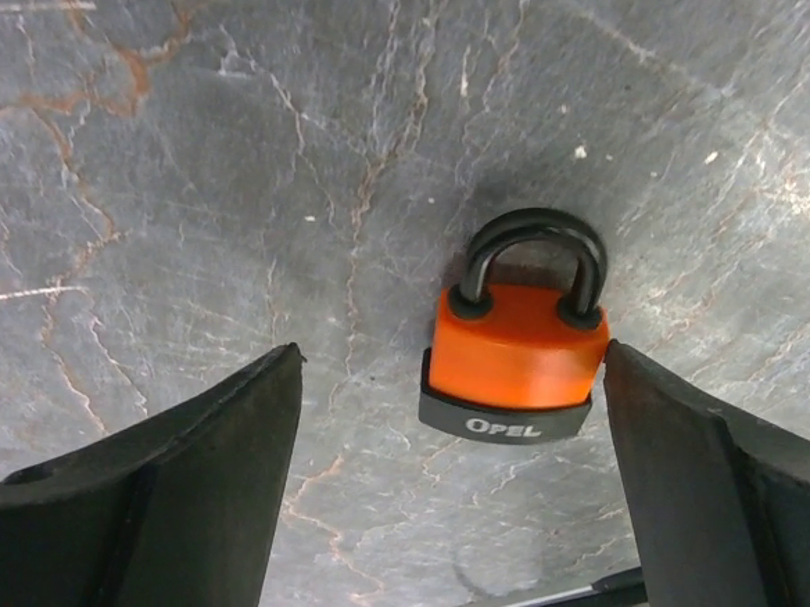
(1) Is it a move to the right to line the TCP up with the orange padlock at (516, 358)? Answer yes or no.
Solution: yes
